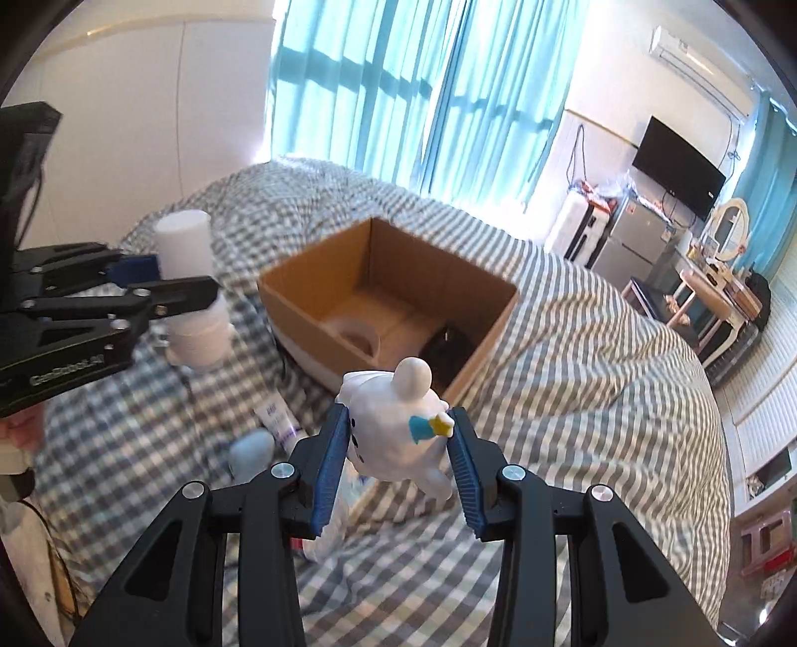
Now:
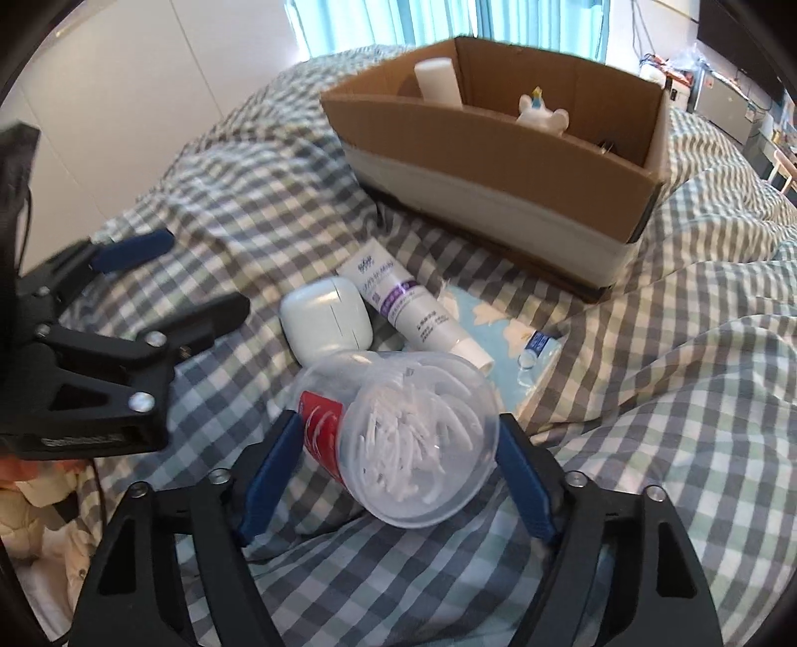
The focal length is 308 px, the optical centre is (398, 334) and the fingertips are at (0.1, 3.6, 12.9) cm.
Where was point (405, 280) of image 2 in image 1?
[294, 425]
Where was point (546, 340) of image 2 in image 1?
[369, 477]
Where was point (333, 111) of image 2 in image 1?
[263, 295]
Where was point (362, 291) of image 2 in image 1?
[269, 428]
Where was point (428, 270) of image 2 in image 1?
[308, 420]
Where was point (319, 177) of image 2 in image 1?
[249, 332]
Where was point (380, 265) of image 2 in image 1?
[280, 412]
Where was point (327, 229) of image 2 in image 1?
[249, 376]
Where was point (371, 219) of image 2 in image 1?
[278, 374]
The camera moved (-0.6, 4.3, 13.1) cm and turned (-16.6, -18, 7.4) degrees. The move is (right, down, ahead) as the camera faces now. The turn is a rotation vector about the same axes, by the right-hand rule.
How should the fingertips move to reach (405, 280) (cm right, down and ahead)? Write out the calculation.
Same point in image 1: (294, 425)
Lens distortion: too large to triangulate
Estimated depth ≈ 17.1 cm
Right of the camera = (x - centre x) × depth / focal length = (405 - 398) × 17.1 / 308 = 0.4 cm
Down from the camera = (y - centre y) × depth / focal length = (280 - 334) × 17.1 / 308 = -3.0 cm
From the fingertips = (right, down, depth) - fingertips = (0.4, -3.0, 17.1) - (0.1, 3.6, 12.9) = (0.3, -6.6, 4.2) cm
Between the fingers? no
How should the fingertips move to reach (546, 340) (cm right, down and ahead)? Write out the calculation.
Same point in image 1: (369, 477)
Lens distortion: too large to triangulate
Estimated depth ≈ 15.7 cm
Right of the camera ≈ 8.3 cm
Down from the camera ≈ 0.4 cm
From the fingertips = (right, down, depth) - fingertips = (8.3, 0.4, 15.7) - (0.1, 3.6, 12.9) = (8.2, -3.2, 2.8) cm
Between the fingers? no
